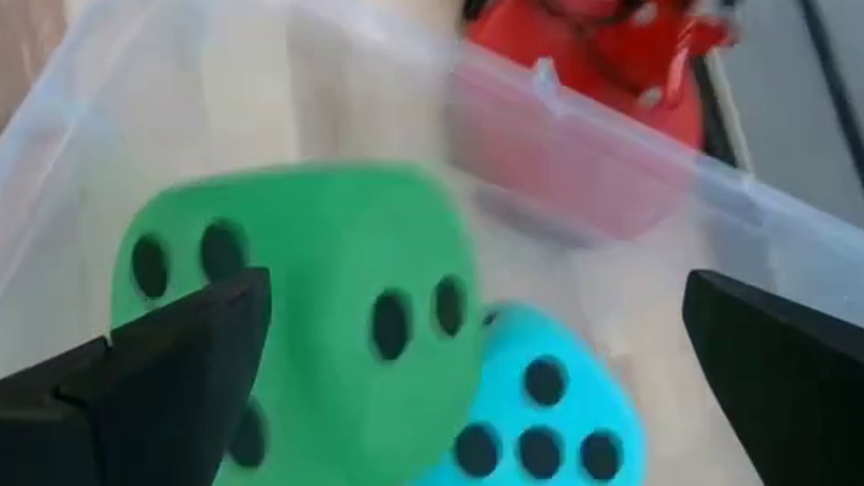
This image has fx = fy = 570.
If the aim is to nudge the cyan die near <523, 409> so it ends up nearer the green die near <295, 321>, should the gripper contact the cyan die near <523, 409> on its left or right side from the camera's perspective?
Right.
Would pushing the green die near <295, 321> to the left, as seen from the camera, move it toward the cyan die near <523, 409>?
No.
